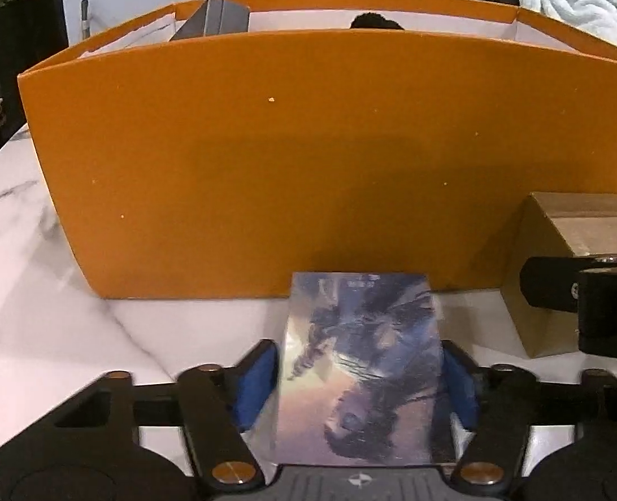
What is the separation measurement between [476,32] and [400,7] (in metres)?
0.067

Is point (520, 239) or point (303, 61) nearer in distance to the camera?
point (303, 61)

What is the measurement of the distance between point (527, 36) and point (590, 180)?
0.636ft

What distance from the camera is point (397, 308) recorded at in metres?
0.154

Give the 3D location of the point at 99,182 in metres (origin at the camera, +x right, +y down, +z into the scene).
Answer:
(-0.085, -0.027, 0.155)

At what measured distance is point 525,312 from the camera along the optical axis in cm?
15.9

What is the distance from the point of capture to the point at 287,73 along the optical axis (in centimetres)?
12.9

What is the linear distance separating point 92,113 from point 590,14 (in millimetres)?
755

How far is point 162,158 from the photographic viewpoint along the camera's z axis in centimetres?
14.9

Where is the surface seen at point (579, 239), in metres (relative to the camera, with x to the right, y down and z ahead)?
(0.096, -0.004, 0.128)

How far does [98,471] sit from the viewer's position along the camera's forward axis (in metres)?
0.058

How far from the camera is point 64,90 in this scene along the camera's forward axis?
129mm

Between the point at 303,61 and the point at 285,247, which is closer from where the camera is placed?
the point at 303,61

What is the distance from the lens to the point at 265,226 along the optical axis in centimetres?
16.8

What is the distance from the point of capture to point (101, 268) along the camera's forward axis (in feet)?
0.609

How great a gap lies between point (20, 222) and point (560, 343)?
34.2 centimetres

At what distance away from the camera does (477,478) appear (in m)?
0.055

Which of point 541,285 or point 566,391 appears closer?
point 566,391

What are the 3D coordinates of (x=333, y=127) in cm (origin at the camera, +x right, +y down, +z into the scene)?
(0.8, -4.2, 14.1)

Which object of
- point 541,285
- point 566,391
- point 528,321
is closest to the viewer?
point 566,391

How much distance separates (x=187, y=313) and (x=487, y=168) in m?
0.144

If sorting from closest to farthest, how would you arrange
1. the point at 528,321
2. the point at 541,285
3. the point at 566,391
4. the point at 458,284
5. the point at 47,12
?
the point at 566,391, the point at 541,285, the point at 528,321, the point at 458,284, the point at 47,12

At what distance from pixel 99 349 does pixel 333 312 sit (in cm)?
11.0
